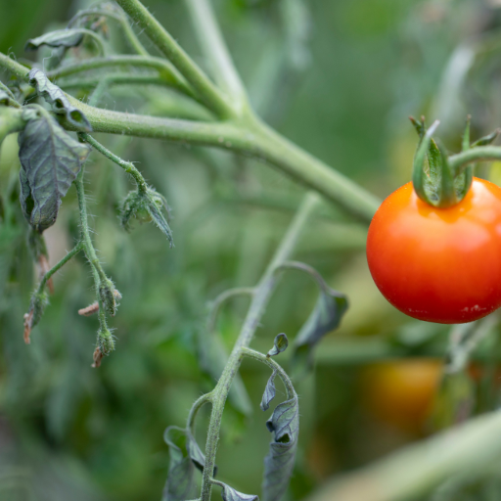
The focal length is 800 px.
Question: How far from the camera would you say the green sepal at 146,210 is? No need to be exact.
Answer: about 0.19 metres

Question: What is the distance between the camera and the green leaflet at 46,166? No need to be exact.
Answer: about 0.18 metres

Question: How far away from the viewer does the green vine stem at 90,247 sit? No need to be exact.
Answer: about 0.19 metres

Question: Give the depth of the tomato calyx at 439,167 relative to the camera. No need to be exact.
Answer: about 0.19 metres

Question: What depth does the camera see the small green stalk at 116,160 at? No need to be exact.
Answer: about 0.18 metres

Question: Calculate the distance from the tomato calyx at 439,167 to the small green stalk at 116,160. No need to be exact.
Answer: about 0.08 metres

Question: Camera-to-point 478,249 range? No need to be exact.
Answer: about 0.18 metres

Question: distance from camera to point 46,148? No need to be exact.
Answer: about 0.18 metres

